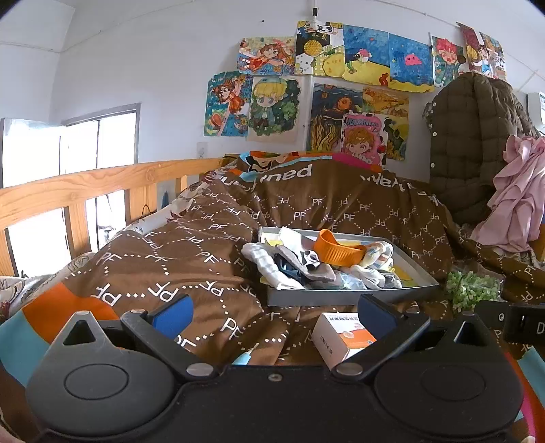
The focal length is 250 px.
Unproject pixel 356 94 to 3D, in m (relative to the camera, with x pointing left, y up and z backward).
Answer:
(-0.413, 0.720, -1.119)

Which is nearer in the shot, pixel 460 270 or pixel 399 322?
pixel 399 322

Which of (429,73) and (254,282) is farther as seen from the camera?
(429,73)

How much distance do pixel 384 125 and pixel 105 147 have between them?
179.8cm

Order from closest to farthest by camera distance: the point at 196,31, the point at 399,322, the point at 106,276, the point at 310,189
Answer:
the point at 399,322
the point at 106,276
the point at 310,189
the point at 196,31

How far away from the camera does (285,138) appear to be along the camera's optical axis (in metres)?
1.24

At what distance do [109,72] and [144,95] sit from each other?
448 mm

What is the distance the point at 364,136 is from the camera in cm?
117.1

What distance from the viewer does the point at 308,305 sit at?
1.301 ft

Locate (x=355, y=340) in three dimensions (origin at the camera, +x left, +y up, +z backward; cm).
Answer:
(-9.0, -12.1, -26.3)

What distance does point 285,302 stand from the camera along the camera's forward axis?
0.39 metres

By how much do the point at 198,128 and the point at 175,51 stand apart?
1.839ft

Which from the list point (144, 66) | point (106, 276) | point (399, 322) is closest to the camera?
point (399, 322)

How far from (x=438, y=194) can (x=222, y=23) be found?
146.0cm

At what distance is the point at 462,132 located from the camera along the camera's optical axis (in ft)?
2.44

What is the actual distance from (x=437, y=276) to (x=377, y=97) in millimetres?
1025

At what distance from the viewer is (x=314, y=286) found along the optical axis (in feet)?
1.35

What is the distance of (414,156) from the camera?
116.2cm

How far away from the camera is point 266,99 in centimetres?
119.7

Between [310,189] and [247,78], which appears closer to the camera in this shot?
[310,189]

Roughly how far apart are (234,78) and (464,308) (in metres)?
1.40

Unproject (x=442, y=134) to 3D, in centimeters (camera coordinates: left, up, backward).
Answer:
(-69.8, 41.7, -83.8)

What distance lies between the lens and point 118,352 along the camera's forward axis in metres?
0.06
